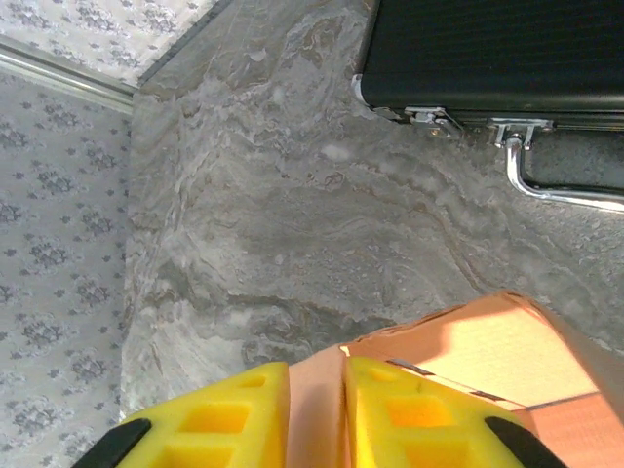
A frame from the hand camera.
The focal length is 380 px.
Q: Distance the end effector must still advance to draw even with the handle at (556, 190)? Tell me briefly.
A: Still 131 millimetres.
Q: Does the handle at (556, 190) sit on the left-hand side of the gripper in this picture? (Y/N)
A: N.
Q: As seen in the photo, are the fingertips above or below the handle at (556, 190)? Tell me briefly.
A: In the photo, the fingertips are below the handle at (556, 190).
